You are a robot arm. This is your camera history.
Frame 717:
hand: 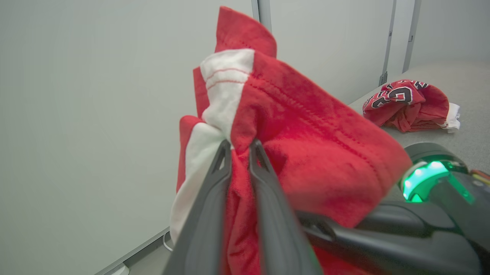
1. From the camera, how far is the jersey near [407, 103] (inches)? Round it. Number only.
15
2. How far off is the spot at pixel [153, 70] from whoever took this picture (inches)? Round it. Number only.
19
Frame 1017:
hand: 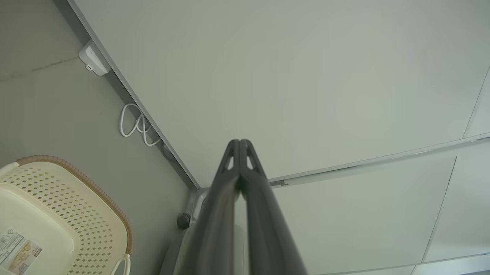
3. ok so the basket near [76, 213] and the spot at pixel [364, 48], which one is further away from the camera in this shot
spot at pixel [364, 48]
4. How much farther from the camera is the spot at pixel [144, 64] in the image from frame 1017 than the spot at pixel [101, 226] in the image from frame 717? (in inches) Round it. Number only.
3
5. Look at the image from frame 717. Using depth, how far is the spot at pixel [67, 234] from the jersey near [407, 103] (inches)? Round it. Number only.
35
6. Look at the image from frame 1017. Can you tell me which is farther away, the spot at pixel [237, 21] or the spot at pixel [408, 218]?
spot at pixel [408, 218]
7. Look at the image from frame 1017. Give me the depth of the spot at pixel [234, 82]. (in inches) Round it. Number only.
25
